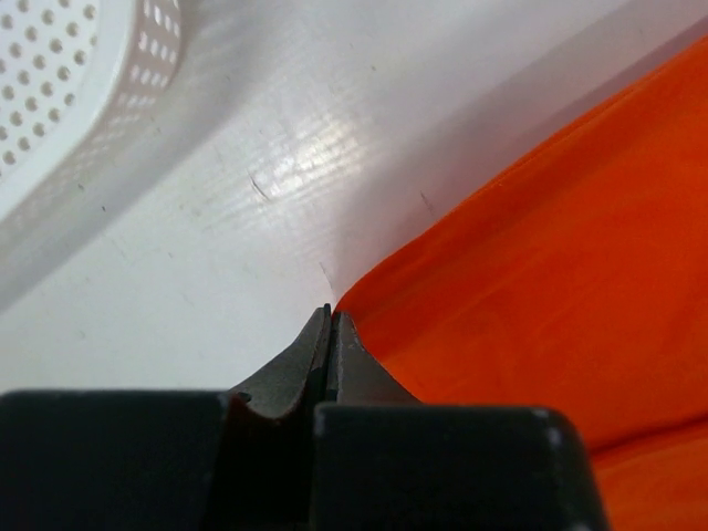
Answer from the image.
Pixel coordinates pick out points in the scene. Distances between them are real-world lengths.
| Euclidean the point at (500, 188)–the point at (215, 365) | 184 mm |
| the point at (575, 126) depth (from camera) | 191 mm |
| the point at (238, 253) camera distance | 232 mm |
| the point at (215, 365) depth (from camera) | 254 mm |
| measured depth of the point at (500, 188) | 195 mm |
